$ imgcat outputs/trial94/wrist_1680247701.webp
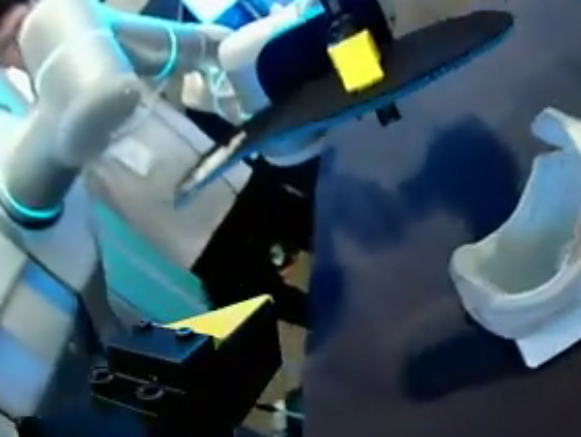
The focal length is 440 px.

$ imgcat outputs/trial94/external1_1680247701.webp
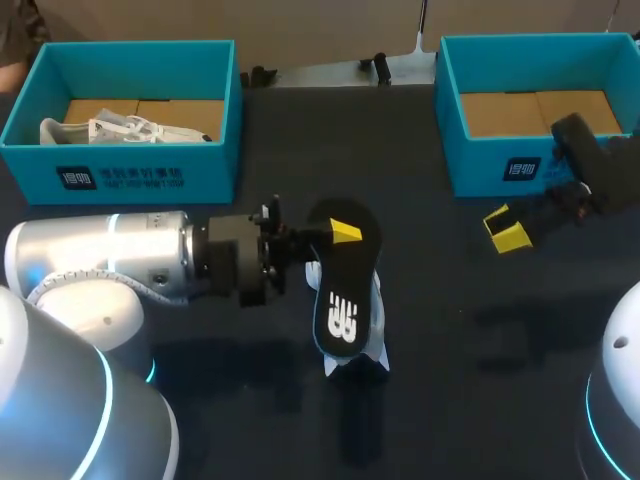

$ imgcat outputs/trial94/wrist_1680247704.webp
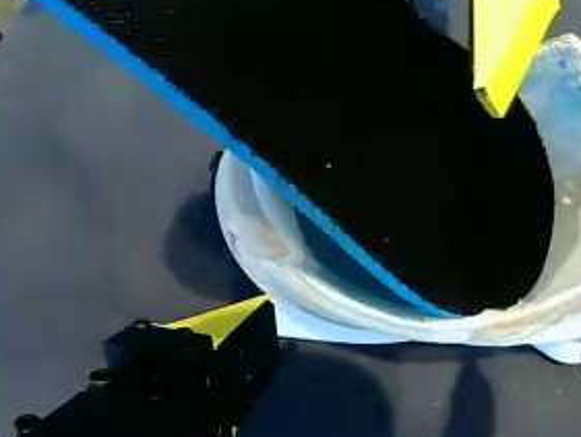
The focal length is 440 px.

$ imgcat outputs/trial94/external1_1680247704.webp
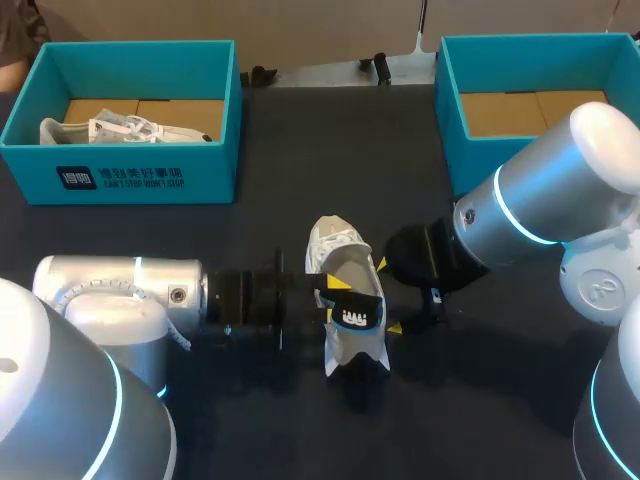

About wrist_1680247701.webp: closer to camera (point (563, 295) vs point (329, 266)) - point (563, 295)
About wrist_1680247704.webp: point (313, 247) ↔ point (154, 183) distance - 15.0cm
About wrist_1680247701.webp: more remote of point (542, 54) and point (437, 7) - point (437, 7)
